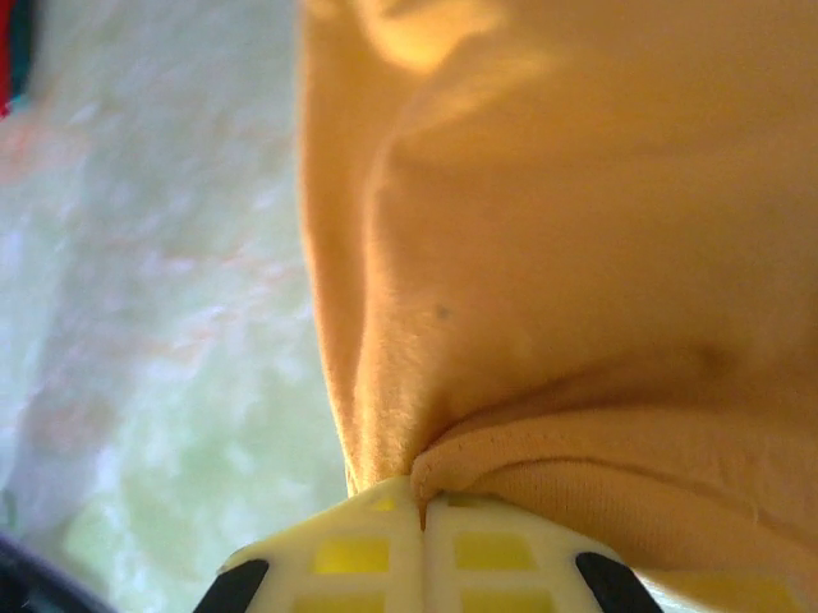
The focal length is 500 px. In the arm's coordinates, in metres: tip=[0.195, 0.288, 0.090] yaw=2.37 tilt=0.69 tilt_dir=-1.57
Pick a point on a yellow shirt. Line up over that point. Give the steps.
Yellow shirt: pixel (560, 203)
Where the gripper would land: (539, 427)
Offset right in the picture ≈ 0.015 m
Offset up in the picture ≈ 0.065 m
Picture right, in the arm's axes = (cos(yaw), sin(yaw)) = (cos(2.37), sin(2.37)) = (-0.717, 0.697)
Picture up, in the arm's axes = (-sin(yaw), cos(yaw)) = (-0.697, -0.717)
Move = offset right × picture right + offset up × picture up = 0.015 × (-0.717, 0.697) + 0.065 × (-0.697, -0.717) = (-0.056, -0.036) m
Target = tip + move = (0.195, 0.288) + (-0.056, -0.036) = (0.139, 0.252) m
Length of the move = √((-0.056)² + (-0.036)²) = 0.067 m
Lined up already (within 0.02 m)? 0.067 ≥ 0.02, so no
